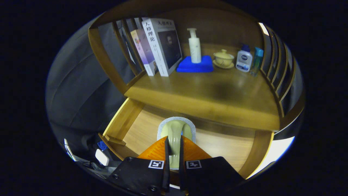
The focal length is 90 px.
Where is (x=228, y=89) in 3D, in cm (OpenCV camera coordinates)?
(15.0, -4.0, 22.3)

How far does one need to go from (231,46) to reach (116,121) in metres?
0.578

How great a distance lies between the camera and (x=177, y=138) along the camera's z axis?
4.78 inches

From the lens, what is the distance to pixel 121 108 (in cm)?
27.5

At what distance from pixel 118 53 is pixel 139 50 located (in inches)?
21.94

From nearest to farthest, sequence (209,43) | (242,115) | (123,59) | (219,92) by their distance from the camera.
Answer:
(242,115)
(219,92)
(209,43)
(123,59)

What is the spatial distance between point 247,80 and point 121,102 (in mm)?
966

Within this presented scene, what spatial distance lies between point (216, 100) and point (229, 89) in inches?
2.61

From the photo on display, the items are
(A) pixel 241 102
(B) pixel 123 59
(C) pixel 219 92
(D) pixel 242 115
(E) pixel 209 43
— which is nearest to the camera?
(D) pixel 242 115

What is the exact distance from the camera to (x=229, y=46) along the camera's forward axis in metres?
0.265

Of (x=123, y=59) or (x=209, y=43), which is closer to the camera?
(x=209, y=43)

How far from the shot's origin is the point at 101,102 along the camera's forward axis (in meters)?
0.588

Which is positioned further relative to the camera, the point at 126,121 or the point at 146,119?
the point at 146,119

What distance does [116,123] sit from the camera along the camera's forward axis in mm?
255

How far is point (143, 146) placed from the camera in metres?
0.269

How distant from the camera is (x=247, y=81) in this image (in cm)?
22.7

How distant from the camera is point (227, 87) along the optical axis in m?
0.227

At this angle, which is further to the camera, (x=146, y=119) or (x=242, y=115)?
(x=146, y=119)

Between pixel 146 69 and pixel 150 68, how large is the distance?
0.076 feet

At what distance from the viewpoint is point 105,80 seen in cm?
56.3

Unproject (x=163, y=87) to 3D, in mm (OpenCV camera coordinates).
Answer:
(-39, -54, 282)

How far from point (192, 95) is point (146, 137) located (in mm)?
237

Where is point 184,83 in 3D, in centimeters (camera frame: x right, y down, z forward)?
(2.4, -6.8, 27.6)
